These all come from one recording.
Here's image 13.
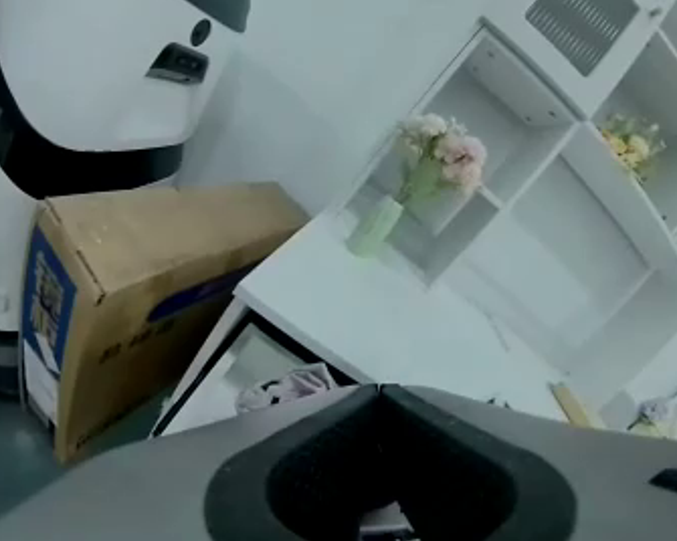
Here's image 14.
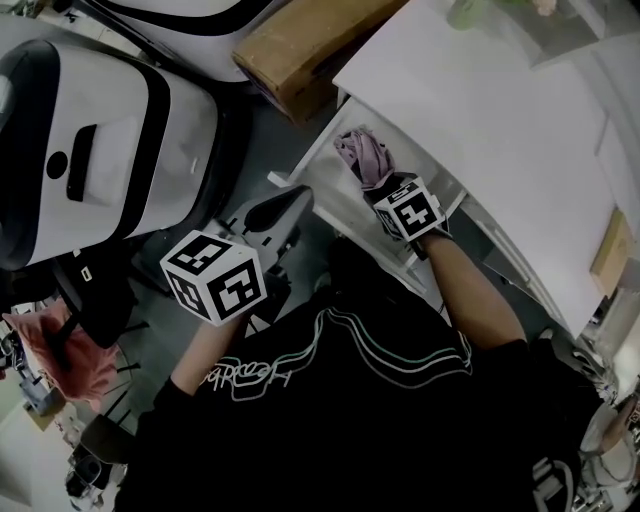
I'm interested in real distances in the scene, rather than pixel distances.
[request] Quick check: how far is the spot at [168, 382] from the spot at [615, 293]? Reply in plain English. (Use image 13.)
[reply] Somewhere around 148.9 cm.
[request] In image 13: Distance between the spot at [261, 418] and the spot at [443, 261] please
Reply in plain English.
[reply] They're about 67.9 cm apart.
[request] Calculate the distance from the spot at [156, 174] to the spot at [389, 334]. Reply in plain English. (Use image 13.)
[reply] Somewhere around 65.5 cm.
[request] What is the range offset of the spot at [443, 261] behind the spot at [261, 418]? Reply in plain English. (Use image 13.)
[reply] The gap is 61.8 cm.
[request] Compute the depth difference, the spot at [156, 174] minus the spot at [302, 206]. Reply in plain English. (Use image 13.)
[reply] Roughly -21.4 cm.
